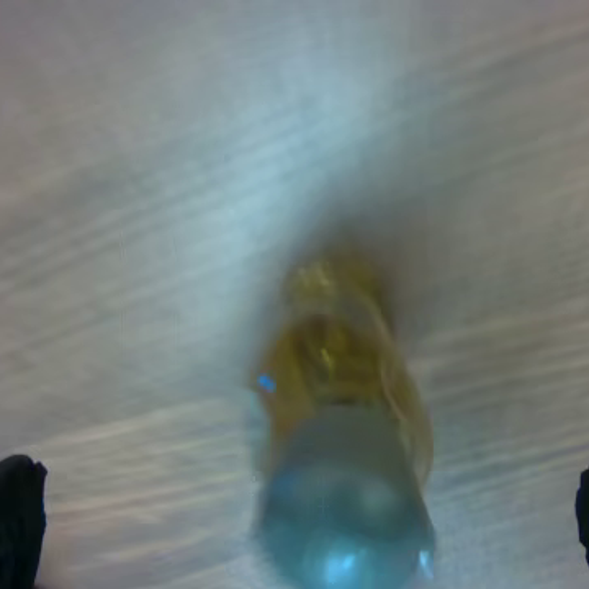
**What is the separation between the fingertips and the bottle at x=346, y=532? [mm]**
roughly 13 millimeters

